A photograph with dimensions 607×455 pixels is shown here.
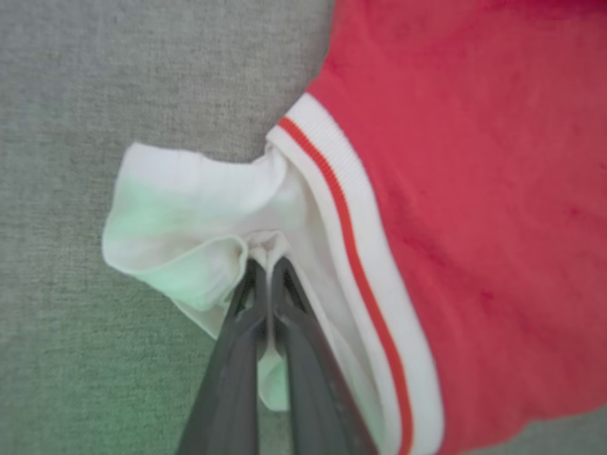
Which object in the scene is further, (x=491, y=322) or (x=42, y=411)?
(x=491, y=322)

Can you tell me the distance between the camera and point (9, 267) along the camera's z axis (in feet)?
0.259

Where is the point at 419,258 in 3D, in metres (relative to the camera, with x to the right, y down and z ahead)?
(0.042, 0.011, 0.116)

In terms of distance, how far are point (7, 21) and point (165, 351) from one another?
114 millimetres

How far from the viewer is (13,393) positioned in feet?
0.259

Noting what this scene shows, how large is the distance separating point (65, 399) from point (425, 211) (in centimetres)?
13.1

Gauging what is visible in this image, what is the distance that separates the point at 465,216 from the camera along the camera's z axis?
0.396ft

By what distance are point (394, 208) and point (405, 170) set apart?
14mm

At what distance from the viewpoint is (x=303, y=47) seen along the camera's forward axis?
0.108m

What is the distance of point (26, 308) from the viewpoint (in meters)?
0.080

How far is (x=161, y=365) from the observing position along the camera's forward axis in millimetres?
92

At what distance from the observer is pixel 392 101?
11.3 centimetres

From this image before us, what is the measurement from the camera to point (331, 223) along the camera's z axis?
0.339ft

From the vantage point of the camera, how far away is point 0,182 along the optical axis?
7.9 centimetres

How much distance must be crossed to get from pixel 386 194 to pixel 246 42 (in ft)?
0.240

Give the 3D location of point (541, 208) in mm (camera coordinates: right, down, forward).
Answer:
(92, -7, 125)

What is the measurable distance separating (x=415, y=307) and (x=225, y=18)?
0.122 meters

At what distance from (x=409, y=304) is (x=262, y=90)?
0.089 metres

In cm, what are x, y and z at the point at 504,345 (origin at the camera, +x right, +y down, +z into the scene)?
(7.1, 4.2, 11.5)

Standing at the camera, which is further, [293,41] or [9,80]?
[293,41]

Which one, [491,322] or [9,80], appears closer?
[9,80]
